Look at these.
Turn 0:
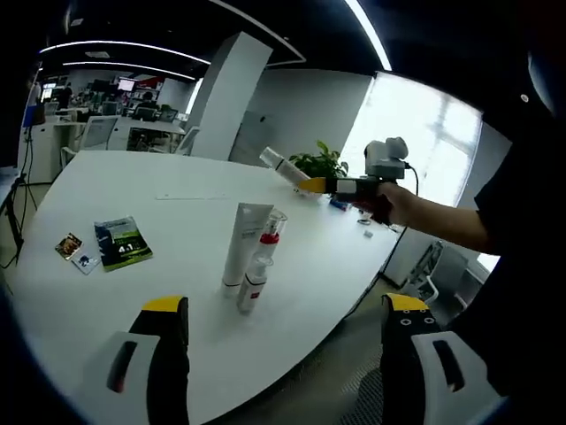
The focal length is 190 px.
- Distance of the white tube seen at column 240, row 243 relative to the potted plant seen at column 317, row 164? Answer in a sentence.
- The potted plant seen at column 317, row 164 and the white tube seen at column 240, row 243 are 0.90 m apart.
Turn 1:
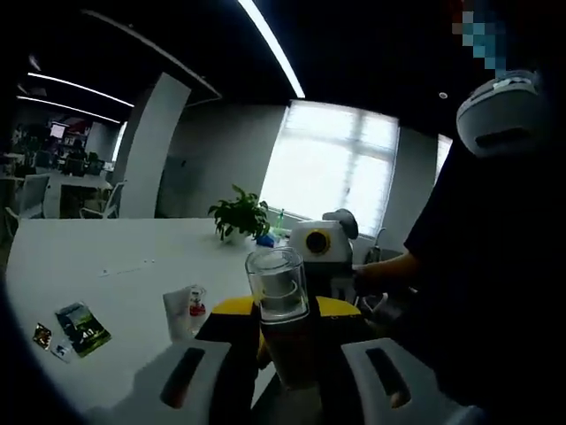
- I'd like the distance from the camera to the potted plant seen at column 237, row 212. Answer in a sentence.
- The potted plant seen at column 237, row 212 sits 1.11 m from the camera.
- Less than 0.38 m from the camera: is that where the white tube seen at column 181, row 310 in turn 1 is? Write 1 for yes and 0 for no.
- 1
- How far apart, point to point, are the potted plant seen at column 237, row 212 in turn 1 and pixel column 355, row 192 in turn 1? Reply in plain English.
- Straight-line distance, the potted plant seen at column 237, row 212 in turn 1 to pixel column 355, row 192 in turn 1: 1.79 m.
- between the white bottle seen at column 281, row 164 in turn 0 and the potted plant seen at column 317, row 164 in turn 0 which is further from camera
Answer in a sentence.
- Seen from the camera, of the white bottle seen at column 281, row 164 in turn 0 and the potted plant seen at column 317, row 164 in turn 0 the further one is the potted plant.
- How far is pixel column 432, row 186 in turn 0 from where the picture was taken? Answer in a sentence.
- Pixel column 432, row 186 in turn 0 lies at roughly 1.79 m from the camera.
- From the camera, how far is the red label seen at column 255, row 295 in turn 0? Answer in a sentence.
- The red label seen at column 255, row 295 in turn 0 has a depth from the camera of 0.28 m.
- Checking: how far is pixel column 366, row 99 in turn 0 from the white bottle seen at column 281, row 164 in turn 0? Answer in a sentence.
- As the crow flies, pixel column 366, row 99 in turn 0 to the white bottle seen at column 281, row 164 in turn 0 is 2.74 m.
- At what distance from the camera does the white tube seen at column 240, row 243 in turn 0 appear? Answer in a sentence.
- Along the camera's viewing axis, the white tube seen at column 240, row 243 in turn 0 is 0.27 m out.
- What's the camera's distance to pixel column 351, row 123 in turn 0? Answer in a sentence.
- The range from the camera to pixel column 351, row 123 in turn 0 is 2.39 m.
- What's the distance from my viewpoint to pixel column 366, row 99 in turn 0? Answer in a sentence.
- Pixel column 366, row 99 in turn 0 is at a depth of 2.22 m.
